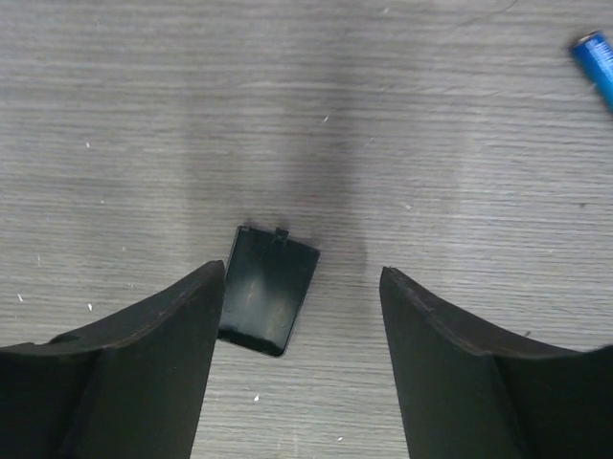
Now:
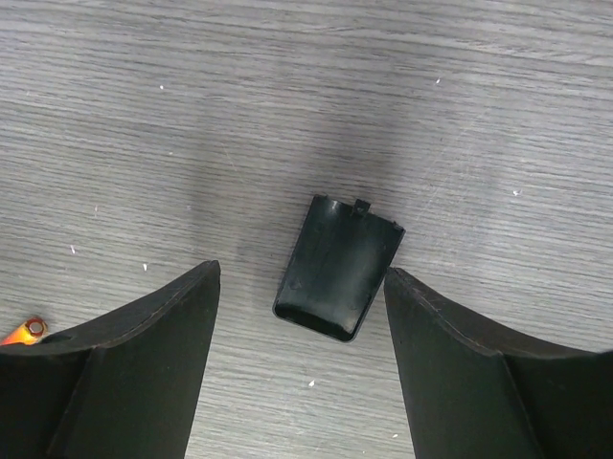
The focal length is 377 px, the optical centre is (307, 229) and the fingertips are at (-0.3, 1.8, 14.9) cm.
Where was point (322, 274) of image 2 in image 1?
[252, 297]
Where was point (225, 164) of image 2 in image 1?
[152, 207]
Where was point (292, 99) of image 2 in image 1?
[204, 145]
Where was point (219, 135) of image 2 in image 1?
[144, 182]
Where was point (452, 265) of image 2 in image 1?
[364, 275]
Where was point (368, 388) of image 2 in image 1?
[308, 397]
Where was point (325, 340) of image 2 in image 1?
[261, 357]
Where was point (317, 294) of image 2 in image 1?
[249, 315]
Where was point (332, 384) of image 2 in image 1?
[275, 397]
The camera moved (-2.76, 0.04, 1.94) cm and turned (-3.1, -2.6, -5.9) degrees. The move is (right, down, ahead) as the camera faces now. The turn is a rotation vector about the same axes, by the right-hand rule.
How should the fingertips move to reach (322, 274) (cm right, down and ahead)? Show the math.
In image 1: (252, 297)
Lens distortion: small
With the camera's turn undone = (252, 297) rotated by (3.1, 2.6, 5.9) degrees = (264, 271)
Shift in x = 264 - 322 = -58 px
Pixels from centre = 264 - 307 = -43 px
Depth = (focal length × move right - pixels from centre × move ahead) / shift = (377 × (-2.76) - (-43) × 1.94) / (-58) = (-1040.52 - (-83.42)) / (-58) = -957.1 / (-58) = 16.5 cm
Right of the camera = (x - centre x) × depth / focal length = (322 - 307) × 16.5 / 377 = 0.7 cm
Down from the camera = (y - centre y) × depth / focal length = (274 - 229) × 16.5 / 377 = 2.0 cm
From the fingertips = (right, down, depth) - fingertips = (0.7, 2.0, 16.5) - (-0.3, 1.8, 14.9) = (1.0, 0.2, 1.6) cm
Would closing now pinch that exact spot? maybe
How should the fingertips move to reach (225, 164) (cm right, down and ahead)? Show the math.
In image 1: (152, 207)
Lens distortion: small
With the camera's turn undone = (152, 207) rotated by (3.1, 2.6, 5.9) degrees = (175, 172)
Shift in x = 175 - 225 = -50 px
Pixels from centre = 175 - 307 = -132 px
Depth = (focal length × move right - pixels from centre × move ahead) / shift = (377 × (-2.76) - (-132) × 1.94) / (-50) = (-1040.52 - (-256.08)) / (-50) = -784.44 / (-50) = 15.7 cm
Right of the camera = (x - centre x) × depth / focal length = (225 - 307) × 15.7 / 377 = -3.4 cm
Down from the camera = (y - centre y) × depth / focal length = (164 - 229) × 15.7 / 377 = -2.7 cm
From the fingertips = (right, down, depth) - fingertips = (-3.4, -2.7, 15.7) - (-0.3, 1.8, 14.9) = (-3.1, -4.5, 0.8) cm
Would closing now pinch that exact spot? no
